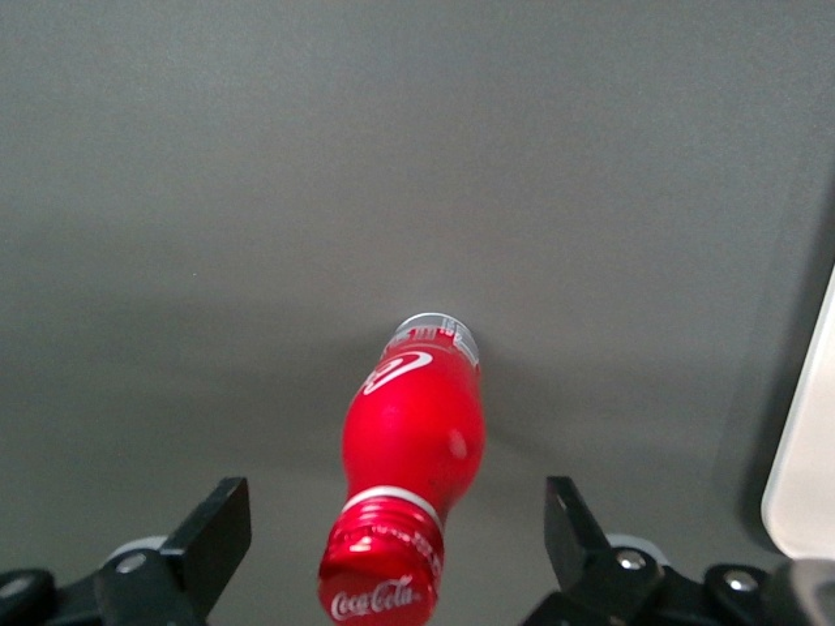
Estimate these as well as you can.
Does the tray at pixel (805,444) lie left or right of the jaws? Right
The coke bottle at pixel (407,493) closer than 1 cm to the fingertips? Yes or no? No
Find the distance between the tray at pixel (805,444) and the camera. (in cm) 28.3 cm
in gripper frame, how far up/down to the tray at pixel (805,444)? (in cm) Down 3.7 cm
